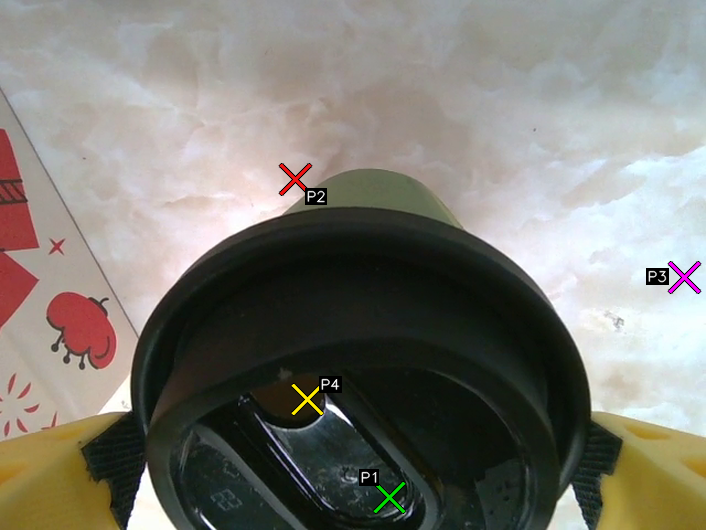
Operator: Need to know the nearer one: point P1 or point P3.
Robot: Point P1
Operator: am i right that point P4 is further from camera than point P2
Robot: Nope
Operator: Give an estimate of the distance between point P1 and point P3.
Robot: 16.8 centimeters
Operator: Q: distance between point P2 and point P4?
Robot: 11.4 centimeters
